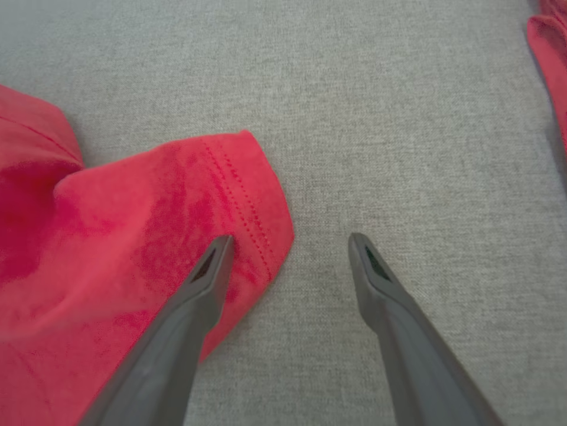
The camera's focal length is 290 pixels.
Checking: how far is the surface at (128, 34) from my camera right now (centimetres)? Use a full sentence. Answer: The surface at (128, 34) sits 18.4cm from the camera.
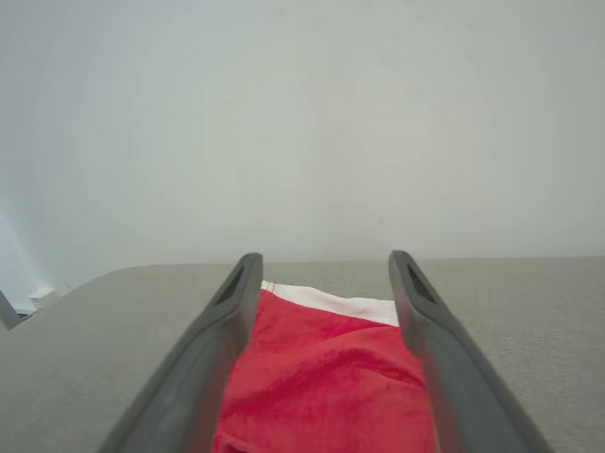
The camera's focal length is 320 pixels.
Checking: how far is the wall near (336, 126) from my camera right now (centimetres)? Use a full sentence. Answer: The wall near (336, 126) sits 55.0cm from the camera.
